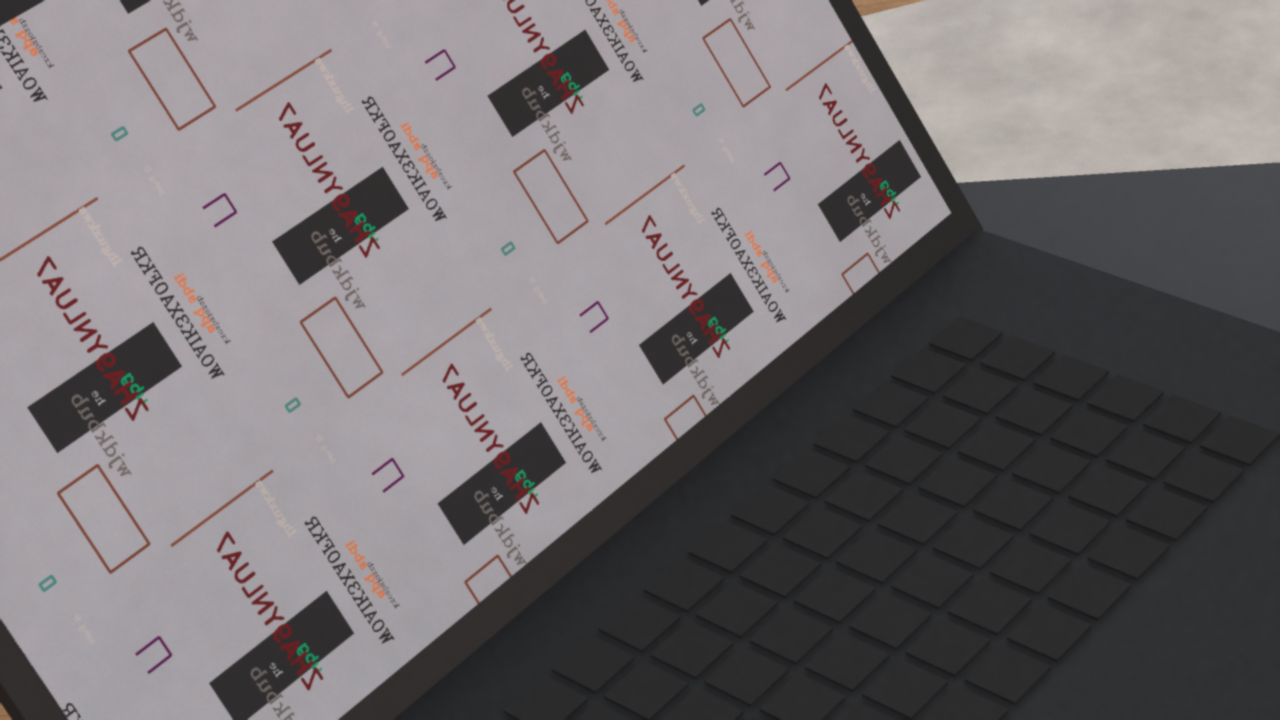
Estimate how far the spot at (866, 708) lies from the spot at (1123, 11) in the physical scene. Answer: I'd say 105.3 cm.
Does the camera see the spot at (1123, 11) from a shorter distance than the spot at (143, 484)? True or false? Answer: false
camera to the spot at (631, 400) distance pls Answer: Estimated at 78.8 cm.
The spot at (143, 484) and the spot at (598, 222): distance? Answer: Roughly 16.5 cm.
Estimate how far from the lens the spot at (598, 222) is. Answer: That's 79.2 cm.
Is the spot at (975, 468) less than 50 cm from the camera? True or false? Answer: false
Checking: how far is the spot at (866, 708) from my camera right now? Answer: About 70.6 cm from the camera.
